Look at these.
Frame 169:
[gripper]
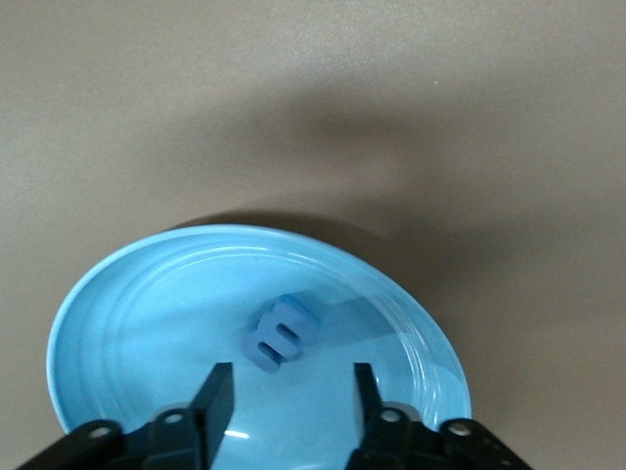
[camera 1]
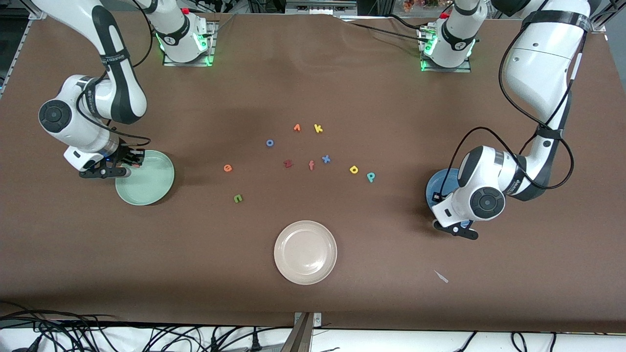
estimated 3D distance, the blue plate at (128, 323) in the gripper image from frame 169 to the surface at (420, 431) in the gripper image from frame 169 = 14 centimetres.
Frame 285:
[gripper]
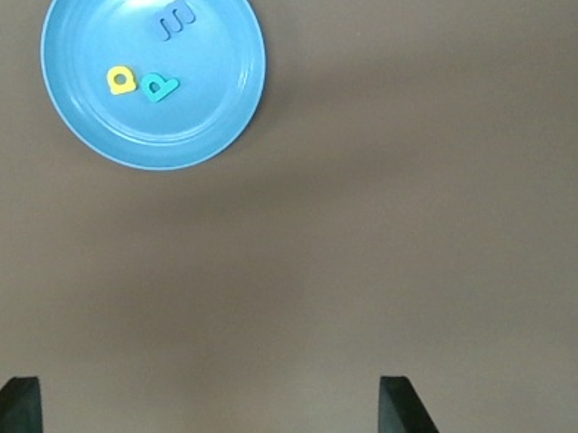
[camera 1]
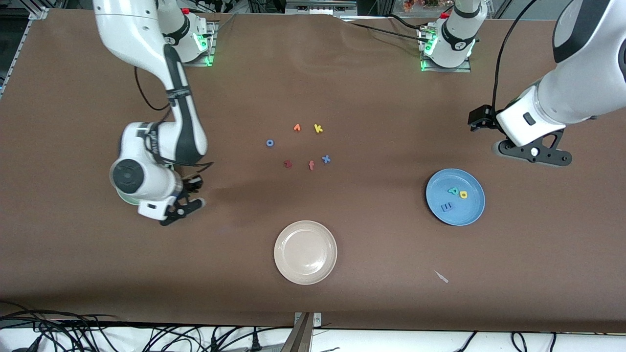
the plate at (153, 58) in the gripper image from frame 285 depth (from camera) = 50 centimetres.
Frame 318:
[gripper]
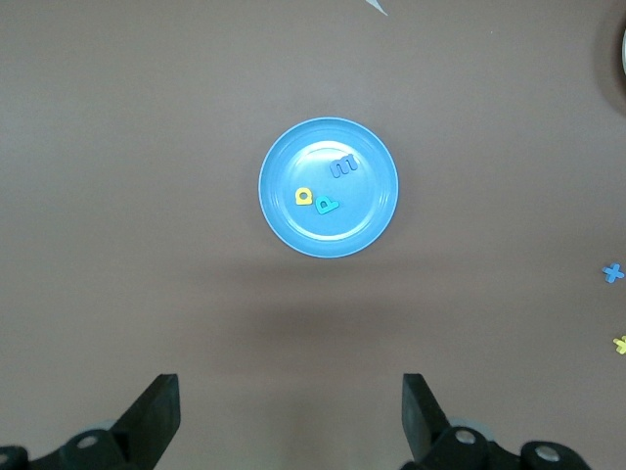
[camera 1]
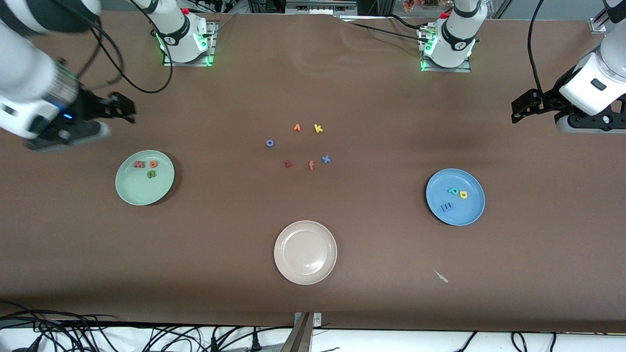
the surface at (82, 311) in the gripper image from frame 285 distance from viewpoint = 60 centimetres.
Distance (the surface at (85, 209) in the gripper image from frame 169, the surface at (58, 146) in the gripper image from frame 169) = 3 centimetres.
